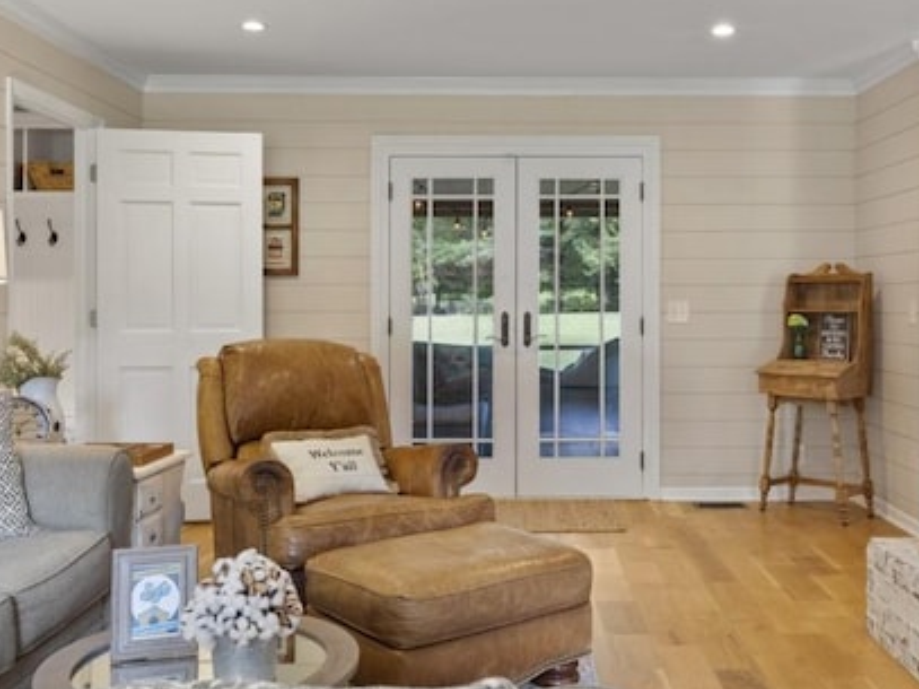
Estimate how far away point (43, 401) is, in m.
3.755
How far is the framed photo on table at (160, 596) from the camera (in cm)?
195.4
